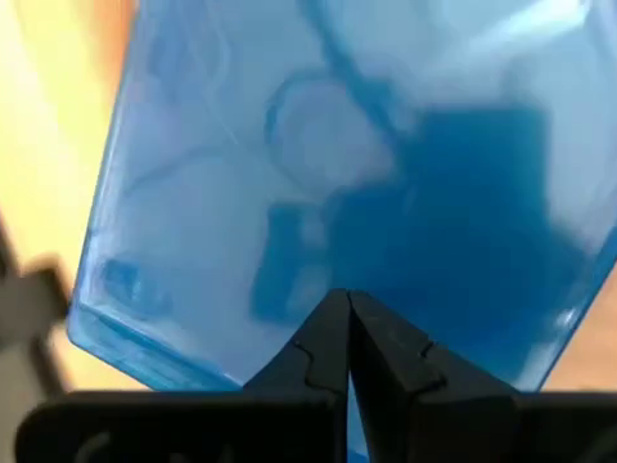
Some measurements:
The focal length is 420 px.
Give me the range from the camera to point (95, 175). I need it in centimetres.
~15 cm.

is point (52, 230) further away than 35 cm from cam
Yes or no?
No.

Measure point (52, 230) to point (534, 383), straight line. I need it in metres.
~0.17 m.

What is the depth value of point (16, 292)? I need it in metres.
~0.16 m.

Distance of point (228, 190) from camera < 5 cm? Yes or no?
No.

